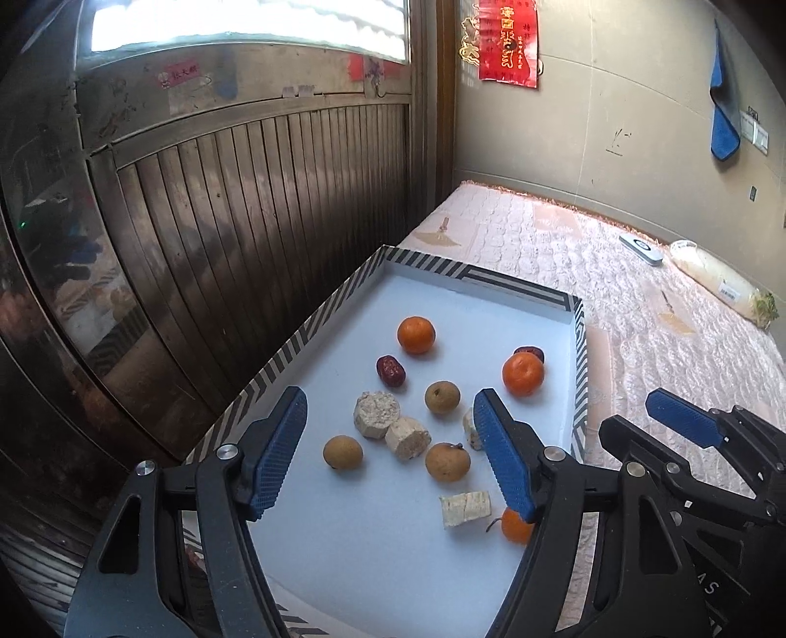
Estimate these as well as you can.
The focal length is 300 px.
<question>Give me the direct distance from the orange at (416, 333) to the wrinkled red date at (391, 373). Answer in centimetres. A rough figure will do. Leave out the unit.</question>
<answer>4</answer>
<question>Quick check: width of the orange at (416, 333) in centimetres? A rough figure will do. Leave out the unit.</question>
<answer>3</answer>
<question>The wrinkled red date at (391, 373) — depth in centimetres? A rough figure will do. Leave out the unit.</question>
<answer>23</answer>
